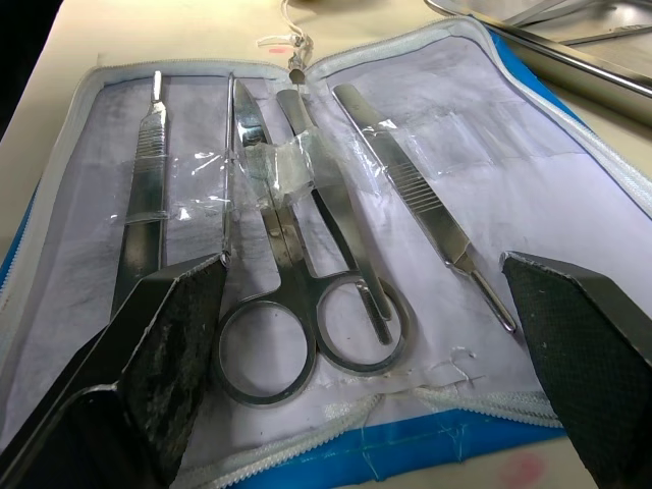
Of the surface at (512, 94) and the surface at (274, 20), which sits deeper in the scene?
surface at (274, 20)
What's the z-distance of the surface at (431, 336) from the camera? Measure in inches. Round it. Number only.
4
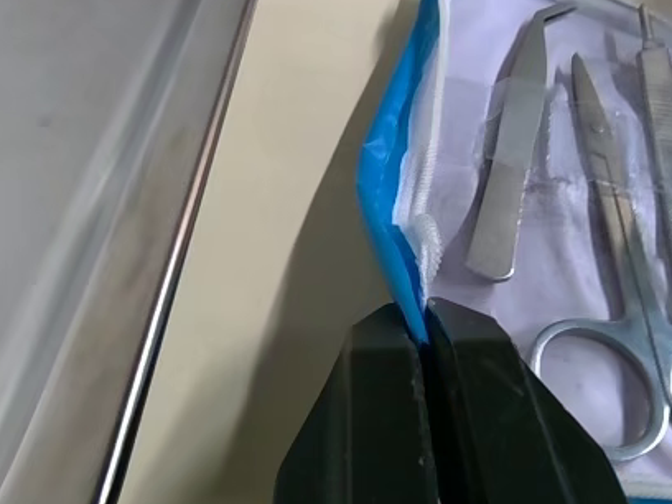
Of the surface at (499, 432) and the surface at (429, 84), which sits deeper in the scene?
surface at (429, 84)
What's the z-distance of the surface at (574, 94) from the camera? Measure in inches. Round it. Number only.
6
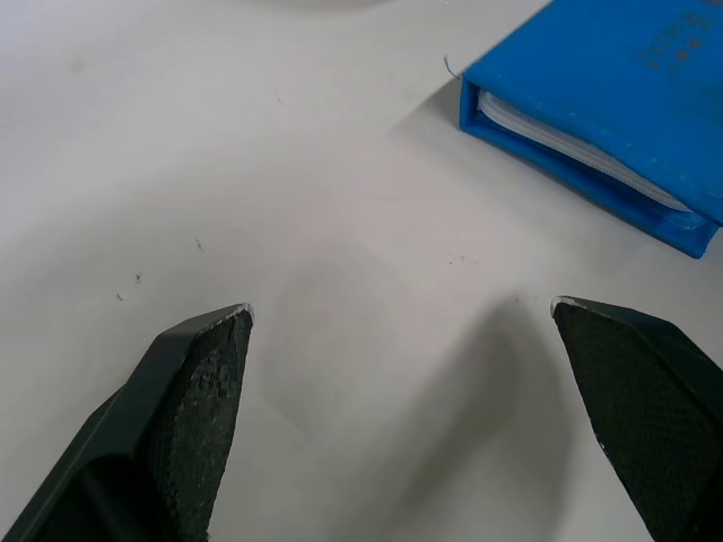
Of the surface at (697, 168) and the surface at (433, 124), which sits deeper in the scene?
surface at (433, 124)
What's the z-distance of the surface at (700, 25) from the camera? Measure in inches. Round it. Number only.
6
